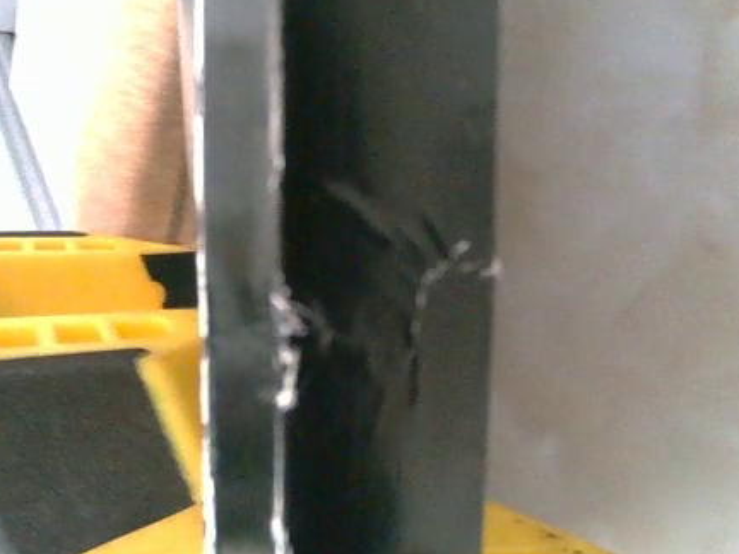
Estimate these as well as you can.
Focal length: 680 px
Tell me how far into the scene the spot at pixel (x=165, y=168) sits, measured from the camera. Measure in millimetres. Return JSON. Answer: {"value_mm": 195}
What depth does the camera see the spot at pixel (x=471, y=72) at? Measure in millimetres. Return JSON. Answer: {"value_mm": 52}
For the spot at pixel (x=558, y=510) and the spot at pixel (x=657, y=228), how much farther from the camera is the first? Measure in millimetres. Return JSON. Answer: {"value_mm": 21}
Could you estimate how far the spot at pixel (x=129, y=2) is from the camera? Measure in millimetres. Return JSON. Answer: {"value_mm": 178}
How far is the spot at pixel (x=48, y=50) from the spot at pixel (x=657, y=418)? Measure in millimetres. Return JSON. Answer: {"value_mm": 359}
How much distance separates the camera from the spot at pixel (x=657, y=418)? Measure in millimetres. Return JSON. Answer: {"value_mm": 113}
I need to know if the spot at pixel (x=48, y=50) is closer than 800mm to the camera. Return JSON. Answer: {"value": true}
